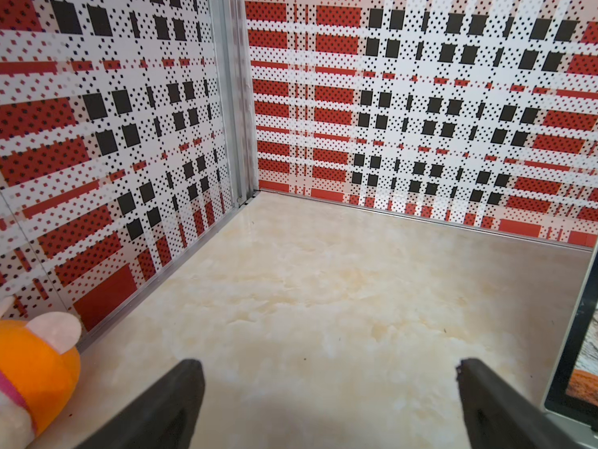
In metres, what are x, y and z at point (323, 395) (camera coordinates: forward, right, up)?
(0.219, 0.021, -0.130)

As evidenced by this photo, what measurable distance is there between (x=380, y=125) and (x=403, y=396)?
0.380 m

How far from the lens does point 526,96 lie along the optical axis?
36.4 cm

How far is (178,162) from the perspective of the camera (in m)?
0.417

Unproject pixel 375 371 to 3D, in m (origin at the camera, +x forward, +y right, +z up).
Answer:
(0.233, 0.068, -0.121)

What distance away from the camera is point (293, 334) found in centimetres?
26.8

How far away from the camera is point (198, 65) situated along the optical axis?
40.7 centimetres

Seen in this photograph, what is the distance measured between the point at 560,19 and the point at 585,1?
26 mm

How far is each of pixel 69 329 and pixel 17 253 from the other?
0.096m

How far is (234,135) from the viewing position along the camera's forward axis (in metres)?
0.505

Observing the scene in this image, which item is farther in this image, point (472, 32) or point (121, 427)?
point (472, 32)

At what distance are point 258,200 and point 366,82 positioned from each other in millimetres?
263

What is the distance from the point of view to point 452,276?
0.333 metres

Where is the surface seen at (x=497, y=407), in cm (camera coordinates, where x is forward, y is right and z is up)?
(6.8, 5.4, -4.7)

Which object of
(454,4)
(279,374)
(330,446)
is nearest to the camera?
(330,446)

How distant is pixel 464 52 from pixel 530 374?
386 mm

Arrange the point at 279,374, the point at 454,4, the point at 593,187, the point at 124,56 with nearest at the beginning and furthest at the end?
the point at 279,374 < the point at 124,56 < the point at 454,4 < the point at 593,187

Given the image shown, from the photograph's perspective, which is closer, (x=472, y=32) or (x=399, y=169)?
(x=472, y=32)

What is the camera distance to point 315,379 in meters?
0.230

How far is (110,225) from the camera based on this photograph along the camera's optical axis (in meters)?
0.334

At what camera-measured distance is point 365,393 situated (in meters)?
0.219

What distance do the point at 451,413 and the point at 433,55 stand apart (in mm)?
419

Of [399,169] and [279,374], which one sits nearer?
[279,374]
